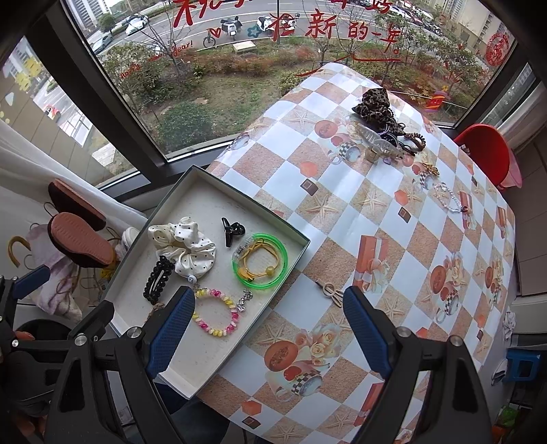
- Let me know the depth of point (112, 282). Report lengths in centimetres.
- Looking through the camera, point (112, 282) is about 26.5 centimetres away.
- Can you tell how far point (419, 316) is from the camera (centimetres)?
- In this image, the depth of point (419, 316) is roughly 26.9 centimetres.
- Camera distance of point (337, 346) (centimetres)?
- Along the camera's viewing axis, point (337, 346) is 26.7 centimetres out.
